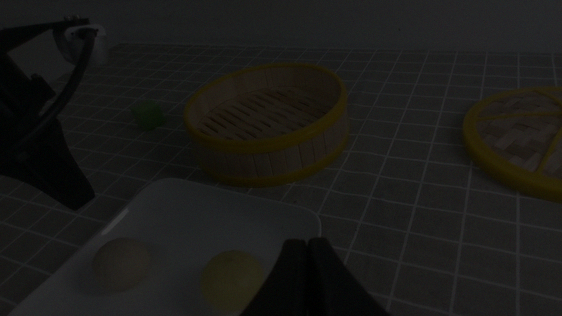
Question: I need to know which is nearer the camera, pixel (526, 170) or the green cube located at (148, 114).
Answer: Pixel (526, 170)

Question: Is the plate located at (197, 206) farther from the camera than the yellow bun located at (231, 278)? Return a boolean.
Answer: True

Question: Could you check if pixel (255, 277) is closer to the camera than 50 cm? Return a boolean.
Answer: True

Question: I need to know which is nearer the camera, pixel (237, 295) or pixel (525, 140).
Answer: Pixel (237, 295)

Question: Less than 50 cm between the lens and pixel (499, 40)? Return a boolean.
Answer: False

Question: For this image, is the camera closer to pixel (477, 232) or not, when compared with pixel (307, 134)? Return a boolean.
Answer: True

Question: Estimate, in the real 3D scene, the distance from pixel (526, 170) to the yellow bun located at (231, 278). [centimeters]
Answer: 32.3 cm

